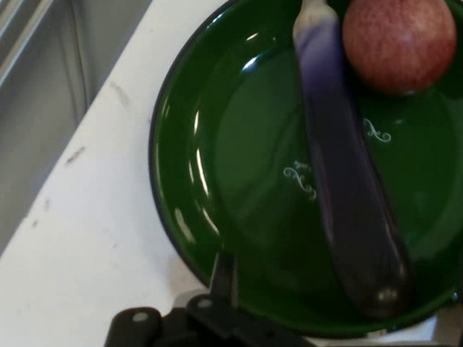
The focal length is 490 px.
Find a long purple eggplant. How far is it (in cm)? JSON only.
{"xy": [347, 203], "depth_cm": 27.4}
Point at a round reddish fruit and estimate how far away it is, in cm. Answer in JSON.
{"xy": [398, 33], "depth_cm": 27.2}
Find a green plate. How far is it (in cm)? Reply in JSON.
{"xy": [228, 146], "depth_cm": 33.8}
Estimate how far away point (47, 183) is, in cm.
36.0
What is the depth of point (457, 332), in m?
0.295
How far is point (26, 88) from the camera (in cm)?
60.7
